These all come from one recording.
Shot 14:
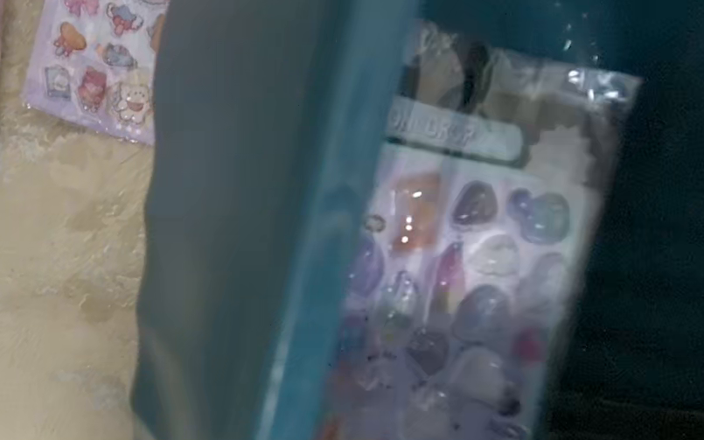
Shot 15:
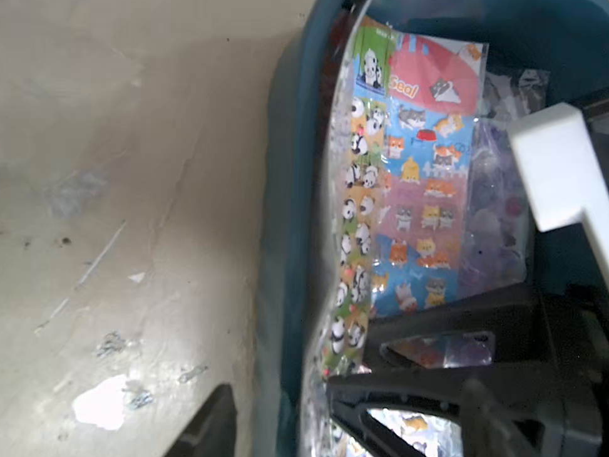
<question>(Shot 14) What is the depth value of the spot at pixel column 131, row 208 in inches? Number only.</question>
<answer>9.8</answer>
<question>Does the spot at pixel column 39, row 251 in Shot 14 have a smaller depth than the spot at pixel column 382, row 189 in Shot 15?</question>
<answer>No</answer>
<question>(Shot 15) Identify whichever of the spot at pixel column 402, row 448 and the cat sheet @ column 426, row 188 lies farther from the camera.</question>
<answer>cat sheet @ column 426, row 188</answer>
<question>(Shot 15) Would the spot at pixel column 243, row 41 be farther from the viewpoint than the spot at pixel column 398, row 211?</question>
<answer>No</answer>
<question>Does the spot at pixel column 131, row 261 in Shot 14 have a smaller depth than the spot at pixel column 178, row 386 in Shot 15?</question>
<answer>No</answer>
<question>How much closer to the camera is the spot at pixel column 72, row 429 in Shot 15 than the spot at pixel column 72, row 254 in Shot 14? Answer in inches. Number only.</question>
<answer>2.9</answer>
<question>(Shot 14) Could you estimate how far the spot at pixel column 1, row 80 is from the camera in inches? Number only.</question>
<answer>9.5</answer>
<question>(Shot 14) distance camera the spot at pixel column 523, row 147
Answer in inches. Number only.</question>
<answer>7.1</answer>
